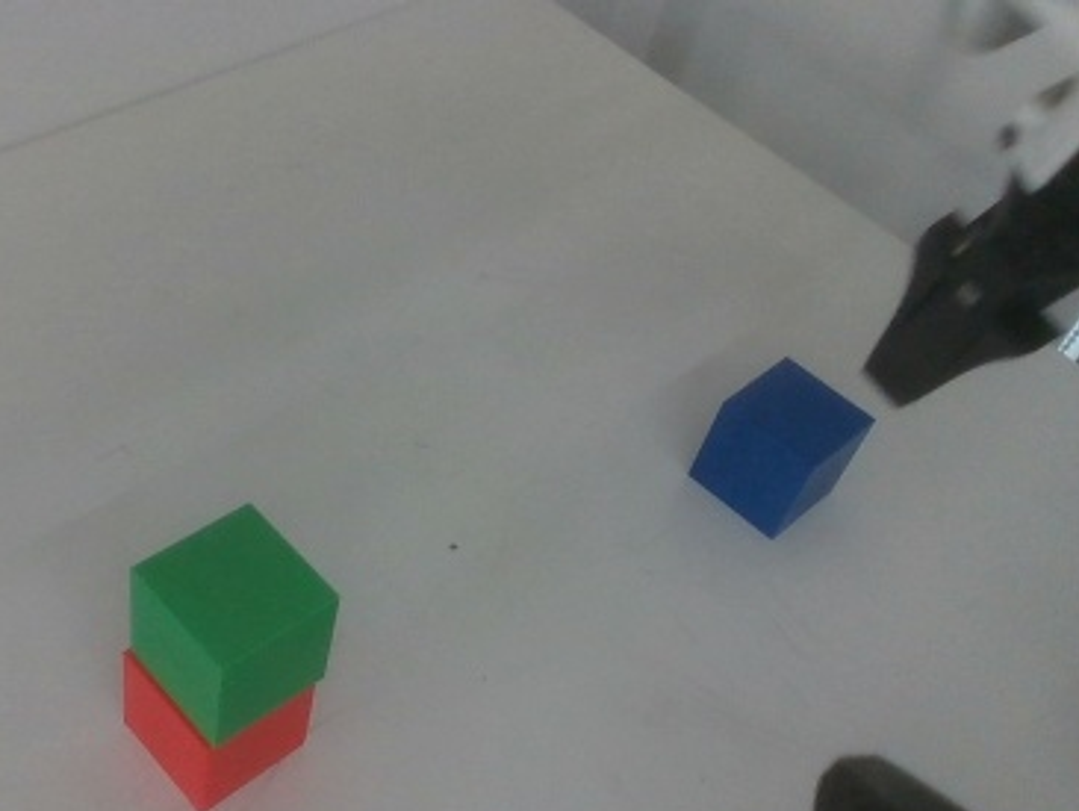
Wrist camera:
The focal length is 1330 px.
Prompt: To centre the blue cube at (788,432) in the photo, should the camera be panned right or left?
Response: Right.

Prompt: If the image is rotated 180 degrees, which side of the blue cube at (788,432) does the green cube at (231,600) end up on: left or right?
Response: Right.

